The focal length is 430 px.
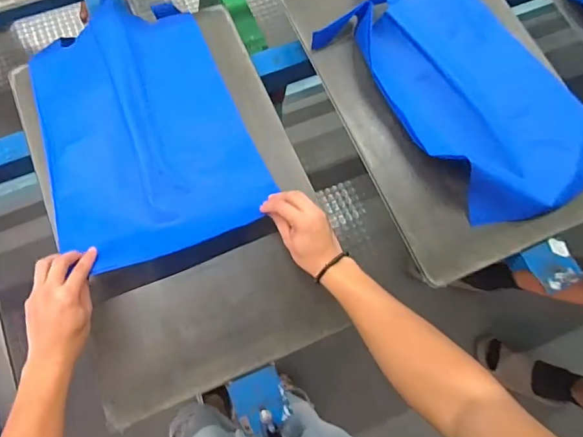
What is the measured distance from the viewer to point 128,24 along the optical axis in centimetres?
70.0

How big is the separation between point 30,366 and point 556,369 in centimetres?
143.4

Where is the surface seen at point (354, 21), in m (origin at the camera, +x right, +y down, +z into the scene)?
(0.113, -0.364, 0.783)

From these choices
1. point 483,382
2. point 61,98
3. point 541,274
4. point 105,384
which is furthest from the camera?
point 541,274

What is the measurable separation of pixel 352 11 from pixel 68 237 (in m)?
0.604

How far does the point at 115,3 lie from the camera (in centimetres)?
69.3

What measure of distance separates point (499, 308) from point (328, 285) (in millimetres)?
1055

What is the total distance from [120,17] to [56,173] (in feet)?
0.968

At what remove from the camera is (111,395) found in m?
0.586

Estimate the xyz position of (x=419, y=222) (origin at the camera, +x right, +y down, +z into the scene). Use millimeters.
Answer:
(199, 3, 718)

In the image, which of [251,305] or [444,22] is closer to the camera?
[251,305]

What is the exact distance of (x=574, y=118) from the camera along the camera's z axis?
0.797 meters

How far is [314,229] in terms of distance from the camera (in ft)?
1.929

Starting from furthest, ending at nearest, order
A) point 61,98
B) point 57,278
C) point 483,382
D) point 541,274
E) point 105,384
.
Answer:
1. point 541,274
2. point 61,98
3. point 105,384
4. point 57,278
5. point 483,382

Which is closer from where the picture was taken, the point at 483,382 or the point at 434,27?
the point at 483,382

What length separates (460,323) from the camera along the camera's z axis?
5.154 ft

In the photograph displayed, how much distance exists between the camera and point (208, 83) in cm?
72.4

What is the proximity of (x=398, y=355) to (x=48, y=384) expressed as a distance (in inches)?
15.49

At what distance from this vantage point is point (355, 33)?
0.776 m

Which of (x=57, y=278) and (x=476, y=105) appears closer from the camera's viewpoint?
(x=57, y=278)

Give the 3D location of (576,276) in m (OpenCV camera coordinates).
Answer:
(0.440, 0.087, 0.744)

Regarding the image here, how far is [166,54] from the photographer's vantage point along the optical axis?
71.1 cm

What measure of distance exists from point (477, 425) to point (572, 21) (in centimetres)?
83.6
